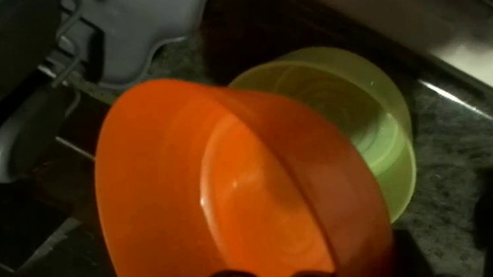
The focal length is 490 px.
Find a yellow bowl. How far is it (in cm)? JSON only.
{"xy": [392, 136], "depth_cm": 26.0}
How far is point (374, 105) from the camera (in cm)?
24.6
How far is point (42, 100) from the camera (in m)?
0.238
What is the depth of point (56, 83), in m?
0.248
